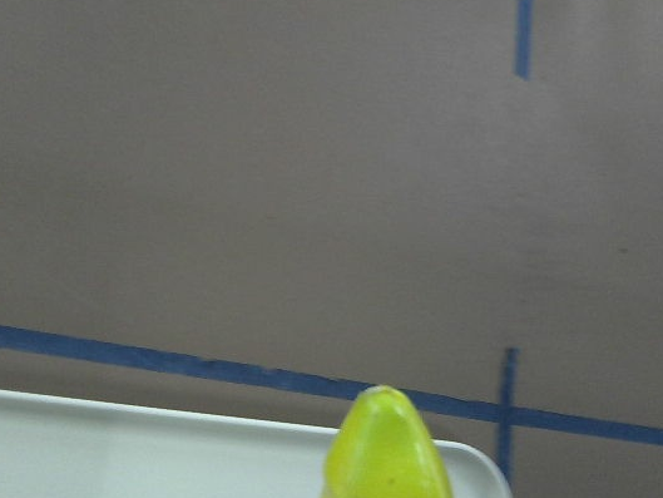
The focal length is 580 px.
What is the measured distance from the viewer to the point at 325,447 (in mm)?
301

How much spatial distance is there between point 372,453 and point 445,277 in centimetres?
21.7

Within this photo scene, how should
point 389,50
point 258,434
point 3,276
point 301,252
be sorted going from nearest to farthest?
1. point 3,276
2. point 258,434
3. point 301,252
4. point 389,50

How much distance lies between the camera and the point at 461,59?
0.38 meters

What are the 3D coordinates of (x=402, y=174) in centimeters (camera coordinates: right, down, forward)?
(4.2, -4.4, 34.7)

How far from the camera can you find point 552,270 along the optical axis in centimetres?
37.4

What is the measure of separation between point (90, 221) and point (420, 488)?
21.5 cm

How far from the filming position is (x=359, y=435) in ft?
0.49

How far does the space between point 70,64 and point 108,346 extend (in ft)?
0.46

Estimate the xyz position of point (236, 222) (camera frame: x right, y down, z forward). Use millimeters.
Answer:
(-50, -14, 308)

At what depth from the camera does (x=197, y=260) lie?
0.976 ft

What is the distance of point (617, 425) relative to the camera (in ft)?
1.22

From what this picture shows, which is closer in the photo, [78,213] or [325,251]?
[78,213]

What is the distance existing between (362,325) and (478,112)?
0.519 feet

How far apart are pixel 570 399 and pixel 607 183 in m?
0.15

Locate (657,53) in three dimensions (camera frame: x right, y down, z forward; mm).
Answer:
(244, -146, 441)

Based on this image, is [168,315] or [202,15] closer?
[168,315]

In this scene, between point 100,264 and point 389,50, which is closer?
point 100,264

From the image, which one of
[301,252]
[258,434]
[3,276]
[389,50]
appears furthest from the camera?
[389,50]

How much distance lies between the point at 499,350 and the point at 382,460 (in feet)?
0.76

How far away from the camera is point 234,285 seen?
0.991ft

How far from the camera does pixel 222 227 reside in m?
0.30

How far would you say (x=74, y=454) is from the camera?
0.862ft
